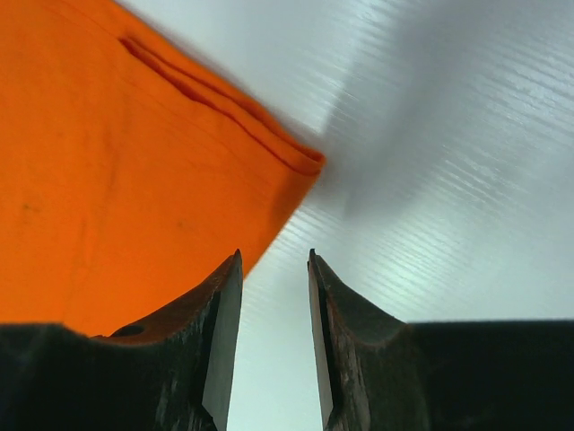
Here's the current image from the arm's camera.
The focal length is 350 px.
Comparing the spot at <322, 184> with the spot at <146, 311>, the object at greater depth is the spot at <146, 311>.
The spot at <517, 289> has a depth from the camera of 6 in.
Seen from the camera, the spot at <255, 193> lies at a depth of 7 in.
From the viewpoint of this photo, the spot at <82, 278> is 10 in away.
